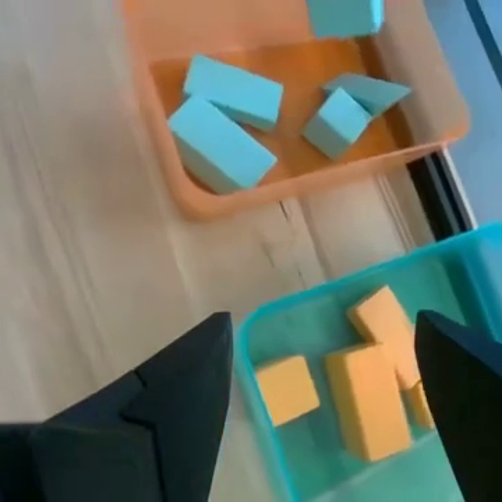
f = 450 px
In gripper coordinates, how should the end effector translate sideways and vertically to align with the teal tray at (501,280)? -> 14.3cm to the right, 7.8cm down.
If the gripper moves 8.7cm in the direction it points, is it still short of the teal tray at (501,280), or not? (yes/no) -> Yes.
